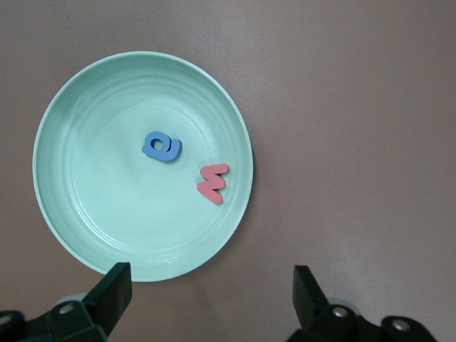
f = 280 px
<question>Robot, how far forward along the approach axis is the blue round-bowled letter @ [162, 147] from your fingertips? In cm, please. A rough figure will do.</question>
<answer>9</answer>
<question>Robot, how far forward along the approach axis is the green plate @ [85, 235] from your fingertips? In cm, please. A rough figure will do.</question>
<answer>9</answer>
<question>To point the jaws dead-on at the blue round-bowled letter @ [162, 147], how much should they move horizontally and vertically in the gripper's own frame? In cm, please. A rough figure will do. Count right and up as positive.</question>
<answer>(-5, 8)</answer>
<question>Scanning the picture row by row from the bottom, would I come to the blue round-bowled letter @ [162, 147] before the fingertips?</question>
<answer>no</answer>
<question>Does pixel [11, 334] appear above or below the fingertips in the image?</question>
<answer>below</answer>
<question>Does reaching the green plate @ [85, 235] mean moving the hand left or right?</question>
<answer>left</answer>
